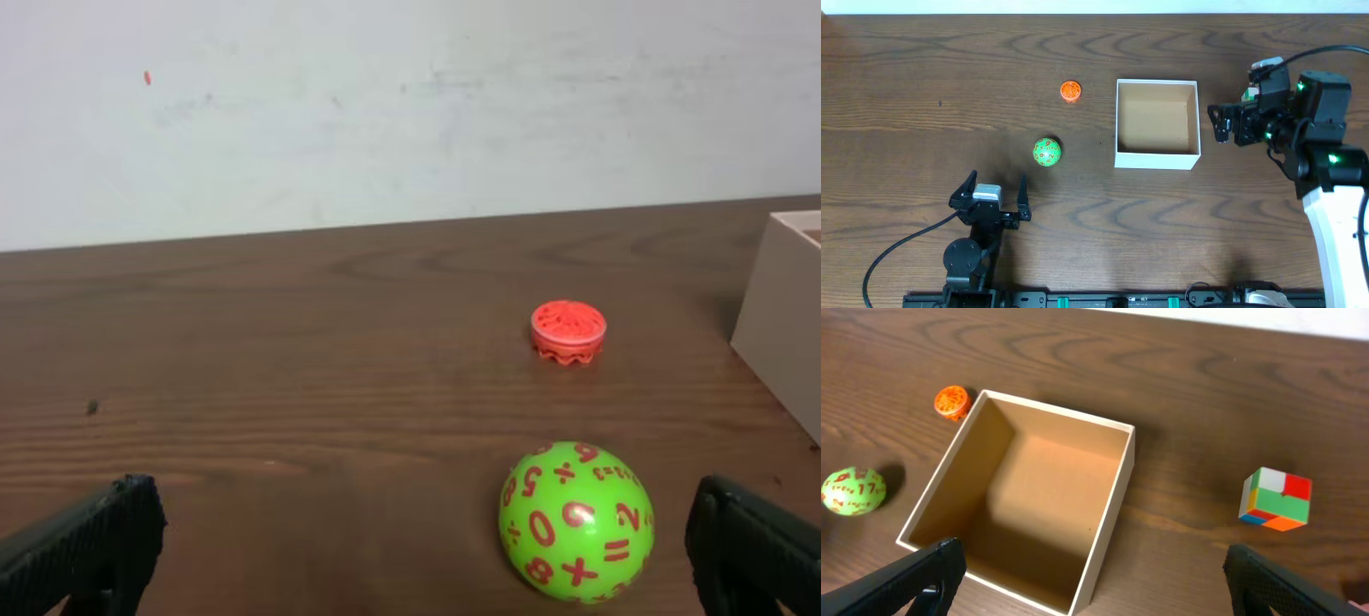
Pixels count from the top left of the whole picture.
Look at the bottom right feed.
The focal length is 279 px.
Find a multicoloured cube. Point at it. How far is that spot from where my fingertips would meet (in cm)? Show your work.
Where the fingertips would meet: at (1091, 562), depth: about 9.5 cm
Multicoloured cube: at (1275, 498), depth: about 28.1 cm
Ahead = object depth - fingertip depth = 28.1 - 9.5 = 18.6 cm
Right of the fingertips: about 18.7 cm
Down from the fingertips: about 0.4 cm
Total distance = sqrt(ahead^2 + right^2 + down^2) = sqrt(18.6^2 + 18.7^2 + 0.4^2) = 26.4 cm
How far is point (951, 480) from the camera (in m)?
0.306
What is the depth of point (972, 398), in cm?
45.0
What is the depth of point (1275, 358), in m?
0.399
